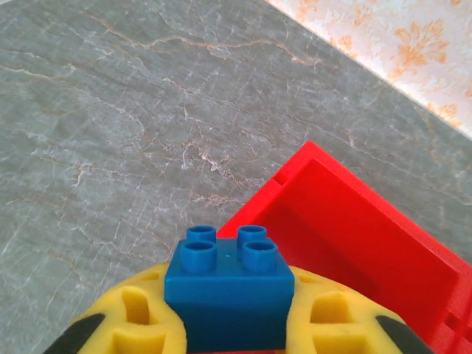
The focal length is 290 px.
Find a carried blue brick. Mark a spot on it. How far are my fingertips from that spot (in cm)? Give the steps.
Where the fingertips would meet: at (240, 283), depth: about 9.3 cm
Carried blue brick: at (228, 284), depth: about 6.7 cm
Ahead = object depth - fingertip depth = 6.7 - 9.3 = -2.6 cm
Right of the fingertips: about -0.3 cm
Down from the fingertips: about -0.9 cm
Straight-line distance = sqrt(ahead^2 + right^2 + down^2) = sqrt((-2.6)^2 + (-0.3)^2 + (-0.9)^2) = 2.8 cm
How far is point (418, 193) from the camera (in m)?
0.265
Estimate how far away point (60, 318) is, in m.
0.190
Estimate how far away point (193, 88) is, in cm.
28.8
